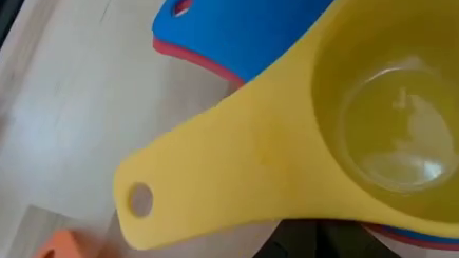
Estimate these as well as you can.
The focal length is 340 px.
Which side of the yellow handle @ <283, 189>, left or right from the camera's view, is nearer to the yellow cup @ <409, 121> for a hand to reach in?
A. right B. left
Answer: A
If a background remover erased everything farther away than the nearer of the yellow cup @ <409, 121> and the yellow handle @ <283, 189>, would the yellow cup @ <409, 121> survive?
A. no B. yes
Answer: A
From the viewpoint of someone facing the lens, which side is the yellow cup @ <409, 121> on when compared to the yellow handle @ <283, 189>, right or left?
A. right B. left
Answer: B
